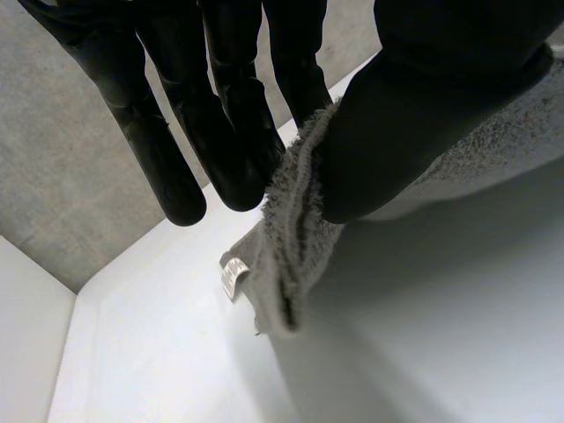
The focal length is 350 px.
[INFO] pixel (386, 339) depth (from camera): 24.6 centimetres
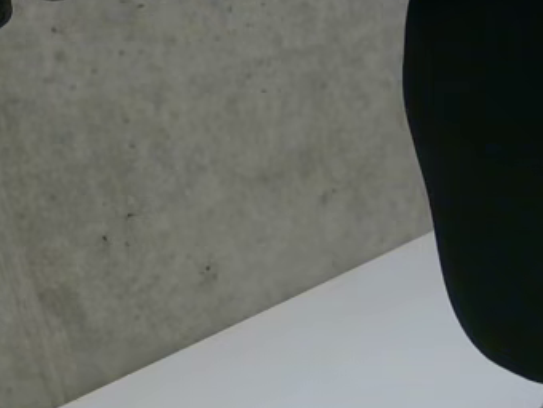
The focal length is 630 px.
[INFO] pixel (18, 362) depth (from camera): 60.9 centimetres
